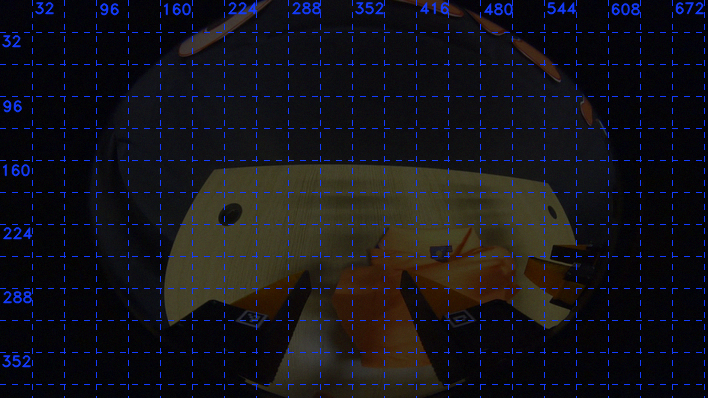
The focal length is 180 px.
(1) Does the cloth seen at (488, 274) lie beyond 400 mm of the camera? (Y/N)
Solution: N
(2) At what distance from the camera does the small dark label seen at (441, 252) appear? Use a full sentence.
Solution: The camera sees the small dark label seen at (441, 252) at a depth of 232 mm.
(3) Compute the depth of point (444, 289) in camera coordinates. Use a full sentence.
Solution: From where the picture was taken, point (444, 289) is about 103 mm away.
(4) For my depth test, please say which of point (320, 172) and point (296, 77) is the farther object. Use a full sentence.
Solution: Out of point (320, 172) and point (296, 77), the one further from the camera is point (320, 172).
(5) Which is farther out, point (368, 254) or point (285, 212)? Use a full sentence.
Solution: Of point (368, 254) and point (285, 212), the camera is farther from point (285, 212).
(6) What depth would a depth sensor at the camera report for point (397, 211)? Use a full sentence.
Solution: The range from the camera to point (397, 211) is 292 mm.
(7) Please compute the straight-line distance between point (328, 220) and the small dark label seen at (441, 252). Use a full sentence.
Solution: From point (328, 220) to the small dark label seen at (441, 252) it is 185 mm.
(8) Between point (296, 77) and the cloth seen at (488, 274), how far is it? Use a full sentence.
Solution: Going straight from the cloth seen at (488, 274) to point (296, 77) covers 427 mm.
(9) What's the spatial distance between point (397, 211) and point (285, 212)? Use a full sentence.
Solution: Point (397, 211) and point (285, 212) are 193 mm apart.
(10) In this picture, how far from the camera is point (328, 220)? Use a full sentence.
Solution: Looking through the camera, point (328, 220) is about 280 mm away.
